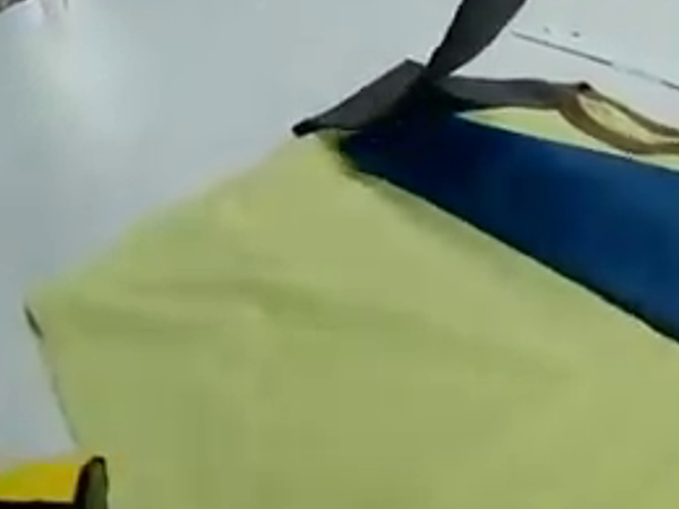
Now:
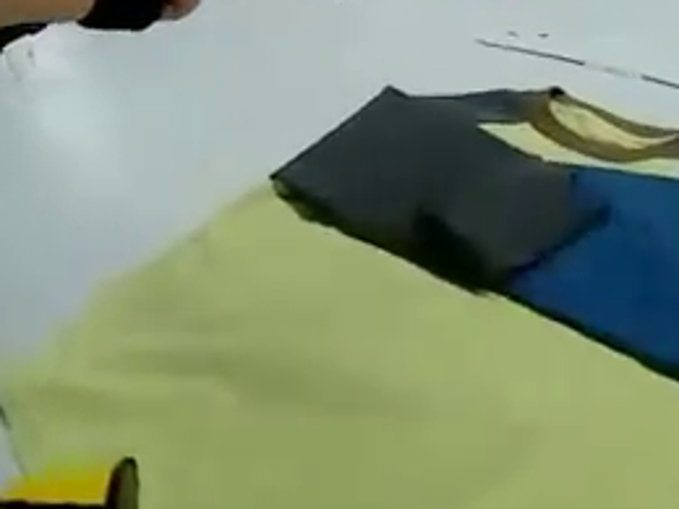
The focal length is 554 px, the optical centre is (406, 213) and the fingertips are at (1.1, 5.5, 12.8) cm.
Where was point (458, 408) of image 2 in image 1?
[480, 347]
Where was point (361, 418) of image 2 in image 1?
[388, 351]
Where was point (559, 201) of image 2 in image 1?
[581, 181]
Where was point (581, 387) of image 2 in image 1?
[591, 343]
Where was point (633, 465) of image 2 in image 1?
[634, 419]
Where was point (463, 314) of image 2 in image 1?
[487, 268]
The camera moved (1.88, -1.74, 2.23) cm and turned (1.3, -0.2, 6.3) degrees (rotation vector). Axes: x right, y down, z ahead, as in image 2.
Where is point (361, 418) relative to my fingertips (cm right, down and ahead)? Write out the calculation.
Same point in image 1: (388, 351)
Lens distortion: too large to triangulate
Depth by eye ≈ 21.6 cm
Right of the camera ≈ -1.8 cm
Down from the camera ≈ 8.5 cm
From the fingertips = (right, down, depth) − fingertips = (-1.8, 8.5, 21.6) − (1.1, 5.5, 12.8) = (-2.9, 3.0, 8.8) cm
If I closed now, would that point be between the fingertips? no
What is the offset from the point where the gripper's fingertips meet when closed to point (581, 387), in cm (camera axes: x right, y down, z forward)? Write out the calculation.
Same point in image 1: (591, 343)
Lens distortion: too large to triangulate
Depth by eye ≈ 20.5 cm
Right of the camera ≈ 6.9 cm
Down from the camera ≈ 6.9 cm
From the fingertips = (right, down, depth) − fingertips = (6.9, 6.9, 20.5) − (1.1, 5.5, 12.8) = (5.8, 1.4, 7.7) cm
If I closed now, would that point be between the fingertips? no
